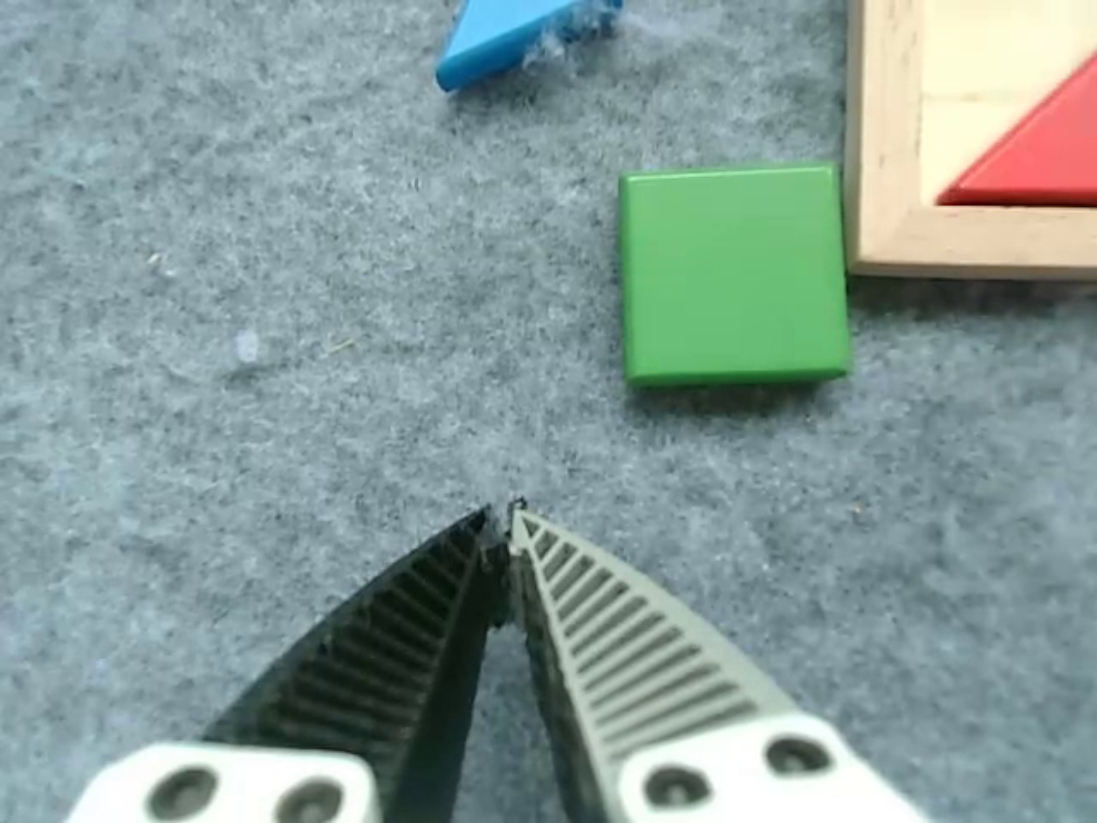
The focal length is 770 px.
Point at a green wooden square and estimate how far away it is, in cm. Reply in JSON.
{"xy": [736, 271], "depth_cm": 12.4}
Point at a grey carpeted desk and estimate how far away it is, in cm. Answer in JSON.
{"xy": [223, 343], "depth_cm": 14.0}
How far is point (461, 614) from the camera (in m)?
0.106
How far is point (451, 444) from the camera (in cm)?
13.6
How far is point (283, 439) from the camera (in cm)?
13.8
